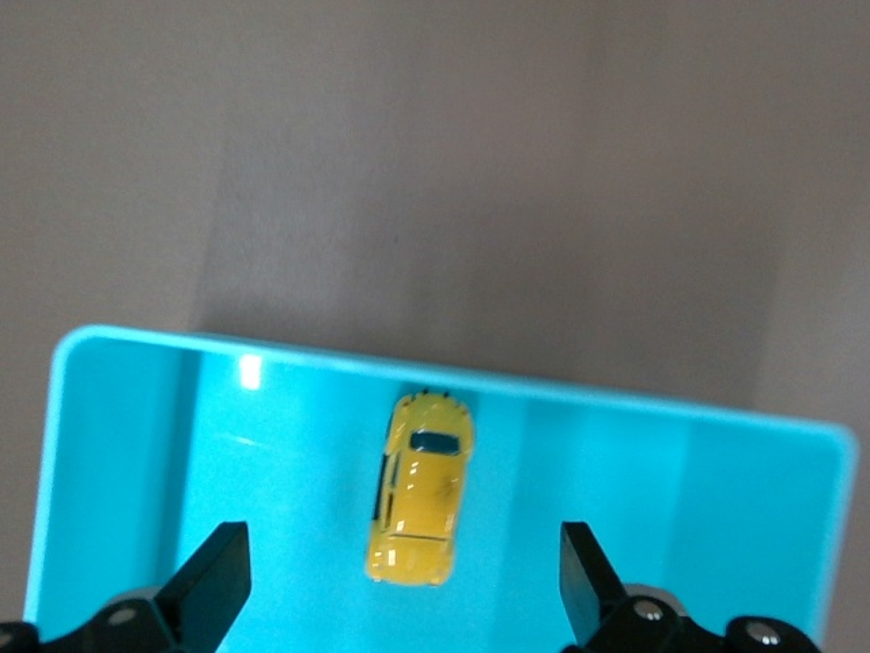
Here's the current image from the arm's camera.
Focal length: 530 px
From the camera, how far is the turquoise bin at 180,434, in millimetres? 278 mm
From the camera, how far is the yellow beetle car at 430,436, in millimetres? 255 mm
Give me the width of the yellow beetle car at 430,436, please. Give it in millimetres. 43 mm
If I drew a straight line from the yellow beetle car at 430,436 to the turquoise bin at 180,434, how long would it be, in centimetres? 13.5 cm
